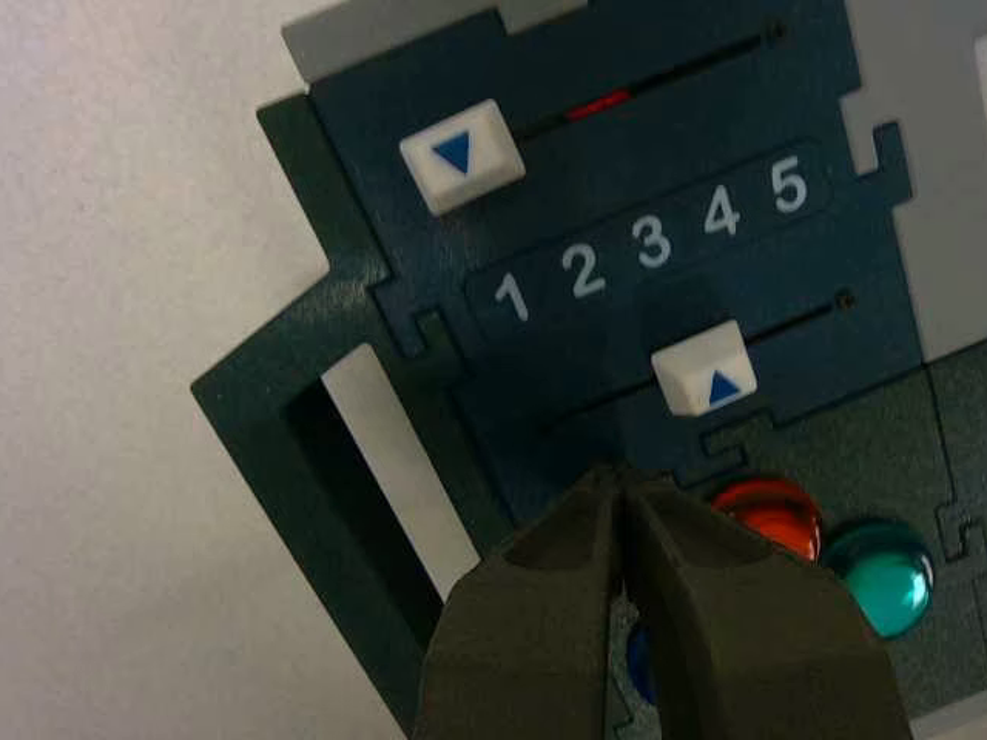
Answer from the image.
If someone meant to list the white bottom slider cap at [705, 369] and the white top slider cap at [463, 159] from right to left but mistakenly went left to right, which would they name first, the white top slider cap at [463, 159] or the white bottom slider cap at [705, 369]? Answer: The white top slider cap
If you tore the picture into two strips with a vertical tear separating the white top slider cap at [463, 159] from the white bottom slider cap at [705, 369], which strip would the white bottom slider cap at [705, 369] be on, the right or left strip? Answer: Right
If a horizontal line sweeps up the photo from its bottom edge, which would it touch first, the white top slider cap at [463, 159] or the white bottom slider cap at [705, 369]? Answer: The white bottom slider cap
